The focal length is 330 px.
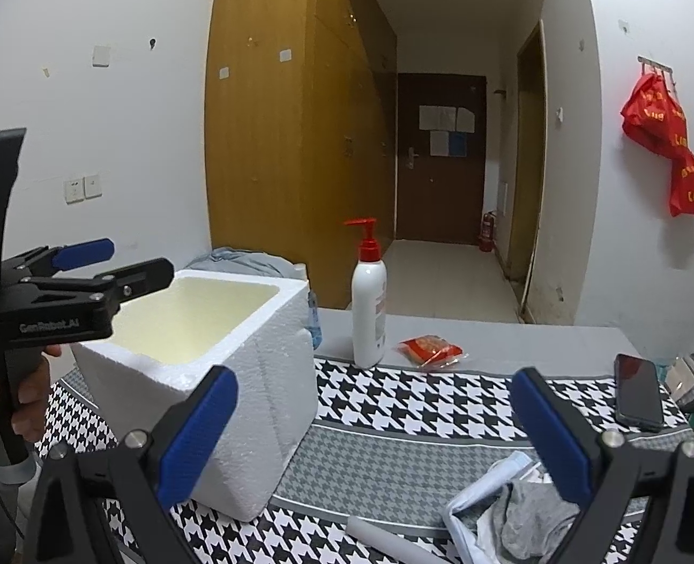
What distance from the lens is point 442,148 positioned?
3463mm

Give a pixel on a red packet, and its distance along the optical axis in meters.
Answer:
(429, 349), 0.441 meters

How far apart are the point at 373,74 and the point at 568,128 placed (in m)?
1.735

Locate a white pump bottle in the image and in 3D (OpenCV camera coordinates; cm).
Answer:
(368, 306), at (2.7, 3.1, 41.1)

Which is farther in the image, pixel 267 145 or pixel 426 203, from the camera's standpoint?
pixel 426 203

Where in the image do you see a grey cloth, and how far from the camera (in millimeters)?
(531, 520), 172 millimeters

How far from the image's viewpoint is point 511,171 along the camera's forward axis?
2.623 m

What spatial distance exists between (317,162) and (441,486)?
5.152 ft

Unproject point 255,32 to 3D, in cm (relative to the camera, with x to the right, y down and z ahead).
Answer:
(-48.1, -122.0, 123.3)

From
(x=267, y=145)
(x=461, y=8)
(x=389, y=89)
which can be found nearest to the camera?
(x=267, y=145)

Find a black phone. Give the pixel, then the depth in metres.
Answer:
(638, 392), 0.296 metres

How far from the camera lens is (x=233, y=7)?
1.203m

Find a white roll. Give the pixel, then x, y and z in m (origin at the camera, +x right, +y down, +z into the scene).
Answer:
(408, 550), at (0.041, 0.204, 0.184)

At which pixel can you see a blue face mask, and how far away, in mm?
(472,499), 198 mm

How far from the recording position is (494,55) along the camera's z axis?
111.71 inches

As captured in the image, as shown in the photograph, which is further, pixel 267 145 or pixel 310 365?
pixel 267 145

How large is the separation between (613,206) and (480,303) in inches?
55.95

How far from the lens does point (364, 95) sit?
2.171m

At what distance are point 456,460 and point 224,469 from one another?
223mm

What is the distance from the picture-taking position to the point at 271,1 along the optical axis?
1150 mm

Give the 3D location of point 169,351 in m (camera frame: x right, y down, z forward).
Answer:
(-0.204, 0.080, 0.332)

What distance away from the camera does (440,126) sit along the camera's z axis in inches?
133.00

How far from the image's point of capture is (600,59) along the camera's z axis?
30.08 inches
